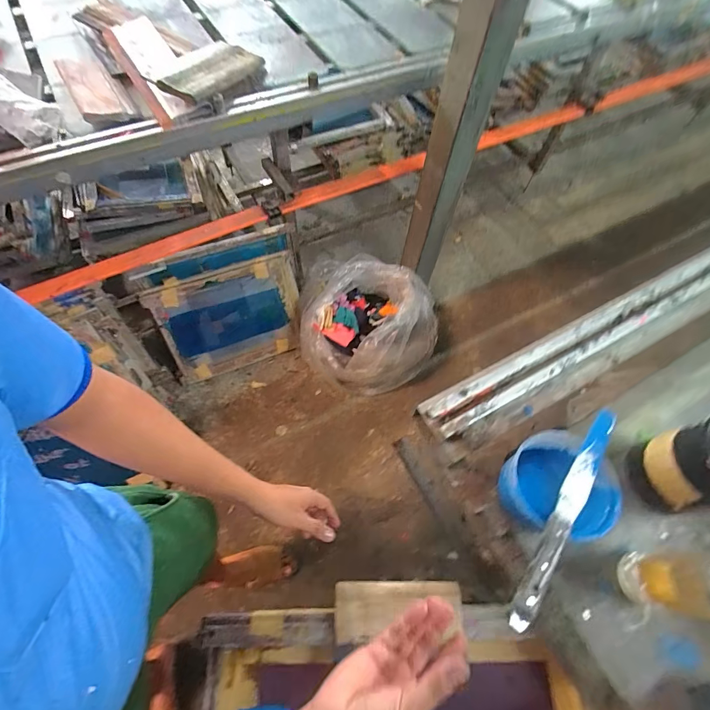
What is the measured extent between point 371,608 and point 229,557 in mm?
791

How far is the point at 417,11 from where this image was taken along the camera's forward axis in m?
1.092

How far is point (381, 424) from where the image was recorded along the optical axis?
138.9cm

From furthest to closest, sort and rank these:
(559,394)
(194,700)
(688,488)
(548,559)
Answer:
(194,700) → (559,394) → (688,488) → (548,559)

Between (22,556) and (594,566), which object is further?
(594,566)

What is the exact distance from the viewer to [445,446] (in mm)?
555

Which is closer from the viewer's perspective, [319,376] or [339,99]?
[339,99]

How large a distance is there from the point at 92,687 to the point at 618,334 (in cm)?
77.2

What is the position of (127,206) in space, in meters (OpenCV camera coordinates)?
(-0.768, -0.502, 1.262)

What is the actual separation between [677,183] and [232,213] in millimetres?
1864

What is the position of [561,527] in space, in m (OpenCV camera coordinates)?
(0.233, 0.194, 0.421)

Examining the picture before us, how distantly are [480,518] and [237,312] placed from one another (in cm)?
120.5

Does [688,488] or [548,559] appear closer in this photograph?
[548,559]

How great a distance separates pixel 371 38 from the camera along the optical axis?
3.396 feet

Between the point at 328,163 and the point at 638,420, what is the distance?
141.7 cm

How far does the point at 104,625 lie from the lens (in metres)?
0.307

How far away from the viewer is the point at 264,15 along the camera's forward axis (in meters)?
1.068

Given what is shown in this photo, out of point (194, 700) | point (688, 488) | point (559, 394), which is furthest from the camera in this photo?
point (194, 700)

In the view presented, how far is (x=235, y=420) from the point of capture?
140.2cm

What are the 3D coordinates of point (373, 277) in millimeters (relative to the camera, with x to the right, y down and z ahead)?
(67, -291, 1393)

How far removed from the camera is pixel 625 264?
1487mm

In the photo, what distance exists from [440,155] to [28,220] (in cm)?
132.1

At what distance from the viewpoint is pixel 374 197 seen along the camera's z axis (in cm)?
177.9
